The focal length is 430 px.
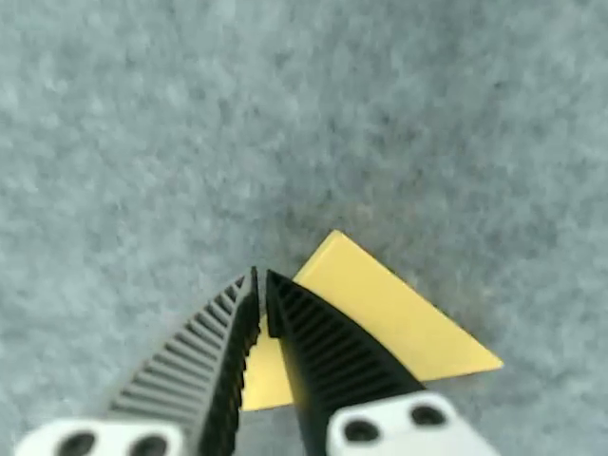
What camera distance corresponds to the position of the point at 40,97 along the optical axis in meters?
0.14

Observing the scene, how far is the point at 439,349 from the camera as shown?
143mm

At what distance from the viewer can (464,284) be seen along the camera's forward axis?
0.15 metres

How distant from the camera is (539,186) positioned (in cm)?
14.3

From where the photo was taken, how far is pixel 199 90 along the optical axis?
136 mm

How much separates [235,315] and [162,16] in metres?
0.09

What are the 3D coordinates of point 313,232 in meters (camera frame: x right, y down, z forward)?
(0.004, 0.001, 0.145)

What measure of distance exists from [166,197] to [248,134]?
34 mm

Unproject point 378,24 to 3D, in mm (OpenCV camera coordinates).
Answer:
(24, -63, 132)

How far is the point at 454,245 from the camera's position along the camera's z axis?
14.8cm

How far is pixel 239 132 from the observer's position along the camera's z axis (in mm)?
139

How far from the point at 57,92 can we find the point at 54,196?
0.109 feet

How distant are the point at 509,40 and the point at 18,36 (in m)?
0.15

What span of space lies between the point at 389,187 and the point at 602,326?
0.303 ft

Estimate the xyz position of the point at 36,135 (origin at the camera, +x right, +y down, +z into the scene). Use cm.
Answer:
(-8.5, -3.0, 13.8)

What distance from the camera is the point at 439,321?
14.1 cm

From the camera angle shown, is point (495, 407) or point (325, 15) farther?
point (495, 407)

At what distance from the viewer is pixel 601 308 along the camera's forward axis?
153 mm

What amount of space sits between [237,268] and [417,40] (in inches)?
3.68
